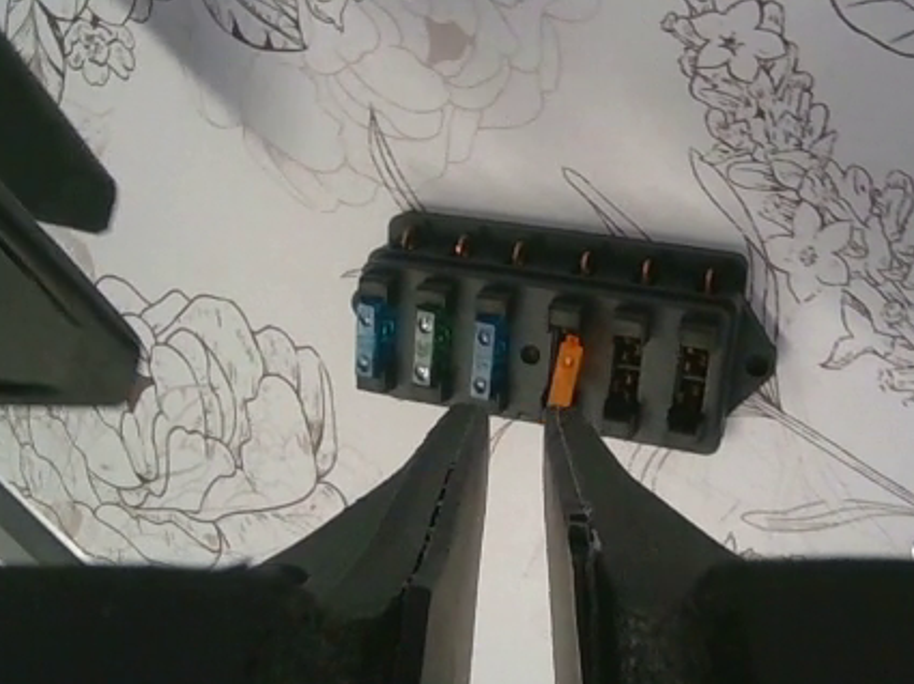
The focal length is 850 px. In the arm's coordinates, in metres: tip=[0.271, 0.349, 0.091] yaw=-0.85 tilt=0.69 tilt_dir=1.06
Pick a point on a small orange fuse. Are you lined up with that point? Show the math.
Small orange fuse: pixel (570, 349)
Going straight down, the gripper lands at: (555, 356)
Offset right in the image ≈ 0.004 m
Offset up in the image ≈ 0.002 m
Image right, in the arm's axes = (cos(yaw), sin(yaw)) = (cos(-0.85), sin(-0.85)) = (0.660, -0.751)
Image up, in the arm's axes = (-sin(yaw), cos(yaw)) = (0.751, 0.660)
Move = offset right · image right + offset up · image up = 0.004 · (0.660, -0.751) + 0.002 · (0.751, 0.660) = (0.004, -0.002) m
New position = tip + move = (0.271, 0.349) + (0.004, -0.002) = (0.275, 0.347) m
Distance to move = √(0.004² + (-0.002)²) = 0.004 m
Lined up (within 0.02 m)? 0.004 < 0.02, so yes
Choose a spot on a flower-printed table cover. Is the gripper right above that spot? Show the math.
Flower-printed table cover: pixel (876, 46)
Going straight down, the gripper lands at: (555, 356)
Offset right in the image ≈ 0.067 m
Offset up in the image ≈ 0.069 m
Image right, in the arm's axes = (cos(yaw), sin(yaw)) = (cos(-0.85), sin(-0.85)) = (0.660, -0.751)
Image up, in the arm's axes = (-sin(yaw), cos(yaw)) = (0.751, 0.660)
Move = offset right · image right + offset up · image up = 0.067 · (0.660, -0.751) + 0.069 · (0.751, 0.660) = (0.096, -0.005) m
New position = tip + move = (0.271, 0.349) + (0.096, -0.005) = (0.367, 0.344) m
Distance to move = √(0.096² + (-0.005)²) = 0.096 m
Lined up (within 0.02 m)? 0.096 ≥ 0.02, so no
